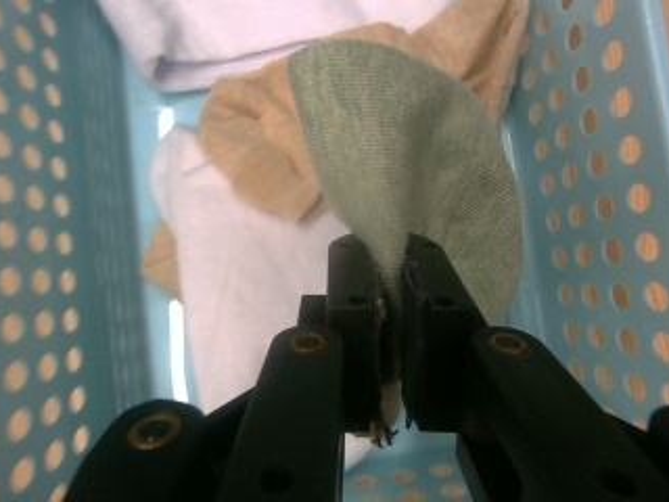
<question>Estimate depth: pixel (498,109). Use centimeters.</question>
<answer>Roughly 18.5 centimeters.</answer>
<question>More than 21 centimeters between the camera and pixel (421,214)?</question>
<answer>no</answer>
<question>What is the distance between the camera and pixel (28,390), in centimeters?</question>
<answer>The depth is 14.6 centimeters.</answer>
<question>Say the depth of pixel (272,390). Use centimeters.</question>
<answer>Around 6.2 centimeters.</answer>
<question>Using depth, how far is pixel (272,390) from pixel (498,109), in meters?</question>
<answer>About 0.164 meters apart.</answer>
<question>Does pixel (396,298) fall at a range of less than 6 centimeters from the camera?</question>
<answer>no</answer>
